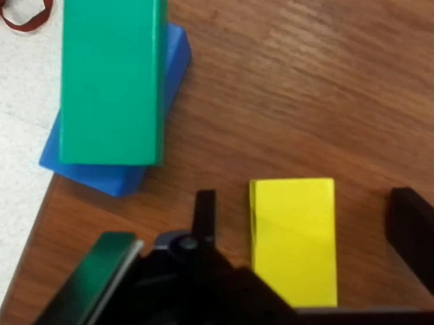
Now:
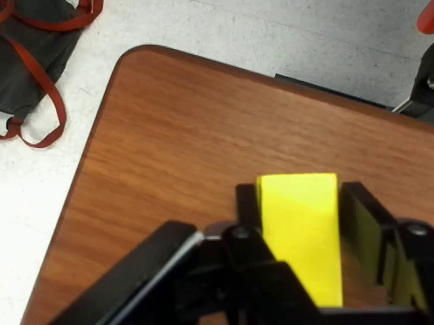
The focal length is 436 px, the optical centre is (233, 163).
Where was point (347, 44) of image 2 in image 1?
out of view
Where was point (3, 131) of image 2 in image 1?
out of view
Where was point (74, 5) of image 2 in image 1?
out of view
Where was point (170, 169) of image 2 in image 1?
out of view
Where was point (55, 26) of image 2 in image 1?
out of view
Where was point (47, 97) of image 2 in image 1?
out of view
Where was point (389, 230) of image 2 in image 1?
on the gripper
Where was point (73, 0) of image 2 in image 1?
out of view
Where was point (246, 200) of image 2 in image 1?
on the gripper
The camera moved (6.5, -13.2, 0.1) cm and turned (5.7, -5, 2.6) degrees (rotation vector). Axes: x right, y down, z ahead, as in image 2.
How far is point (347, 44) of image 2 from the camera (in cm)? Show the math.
Same point in image 1: out of view, so can't triangulate
Depth by eye ≈ 96.1 cm
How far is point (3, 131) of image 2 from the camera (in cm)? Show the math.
Same point in image 1: out of view, so can't triangulate
Depth by eye ≈ 101.2 cm
